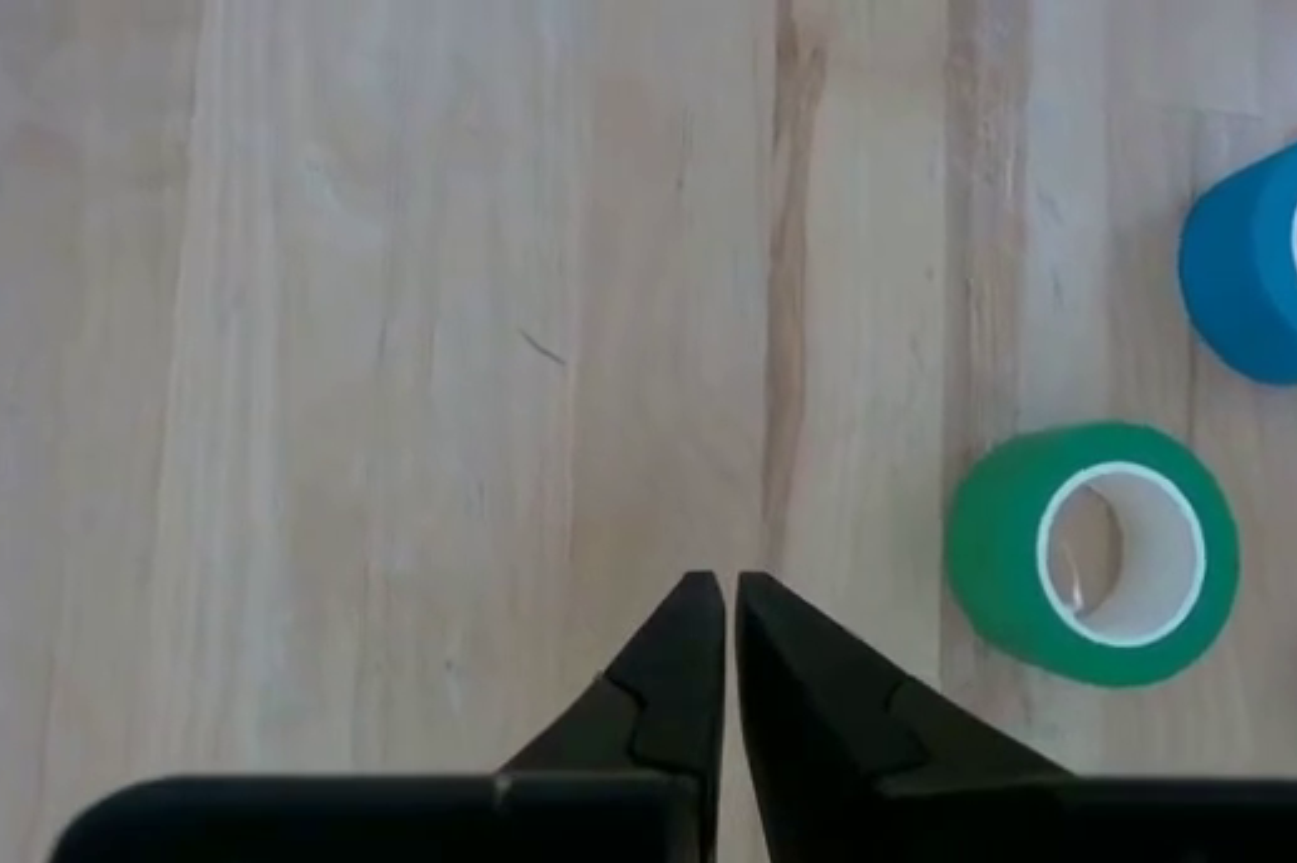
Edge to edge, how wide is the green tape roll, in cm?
6.6 cm
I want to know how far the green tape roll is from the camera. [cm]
18.4 cm
